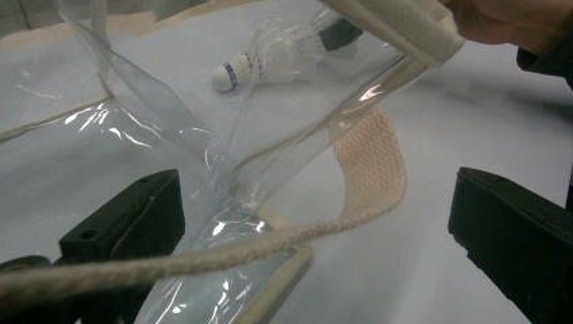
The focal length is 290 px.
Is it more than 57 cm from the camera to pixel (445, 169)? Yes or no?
no
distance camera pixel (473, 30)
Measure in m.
roughly 0.303 m
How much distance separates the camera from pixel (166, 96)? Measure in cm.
roughly 29.1 cm
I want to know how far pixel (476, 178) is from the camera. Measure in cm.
roughly 8.1 cm
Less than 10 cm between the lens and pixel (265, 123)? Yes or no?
no
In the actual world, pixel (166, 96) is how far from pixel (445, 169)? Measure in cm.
roughly 26.9 cm
